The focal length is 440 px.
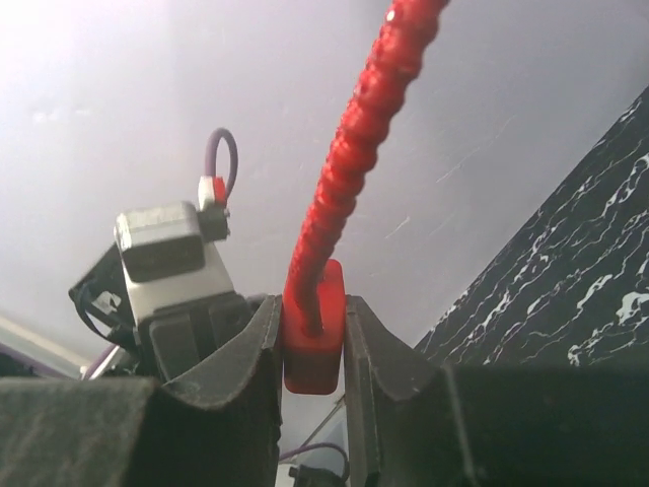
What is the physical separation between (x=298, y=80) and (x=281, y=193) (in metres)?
0.18

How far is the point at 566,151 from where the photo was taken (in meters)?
0.72

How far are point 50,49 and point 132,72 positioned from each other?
11.7cm

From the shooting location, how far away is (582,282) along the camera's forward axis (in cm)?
53.3

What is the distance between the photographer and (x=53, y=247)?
737 millimetres

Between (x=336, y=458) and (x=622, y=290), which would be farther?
(x=336, y=458)

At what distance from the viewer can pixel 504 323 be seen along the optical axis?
610 millimetres

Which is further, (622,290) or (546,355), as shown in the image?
(546,355)

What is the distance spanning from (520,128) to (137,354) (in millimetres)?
651

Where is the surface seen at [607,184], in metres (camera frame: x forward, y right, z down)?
(0.593, 0.384, -0.080)

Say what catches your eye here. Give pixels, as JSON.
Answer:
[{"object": "red cable lock", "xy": [314, 350]}]

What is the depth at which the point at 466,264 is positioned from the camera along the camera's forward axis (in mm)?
790

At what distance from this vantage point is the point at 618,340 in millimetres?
451

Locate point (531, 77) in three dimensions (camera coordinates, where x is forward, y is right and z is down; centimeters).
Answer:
(68.1, 32.2, -25.7)

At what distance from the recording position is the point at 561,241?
60.4 cm

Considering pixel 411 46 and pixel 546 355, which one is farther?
pixel 546 355

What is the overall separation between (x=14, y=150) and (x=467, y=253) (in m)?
0.76

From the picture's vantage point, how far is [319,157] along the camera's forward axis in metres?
0.71
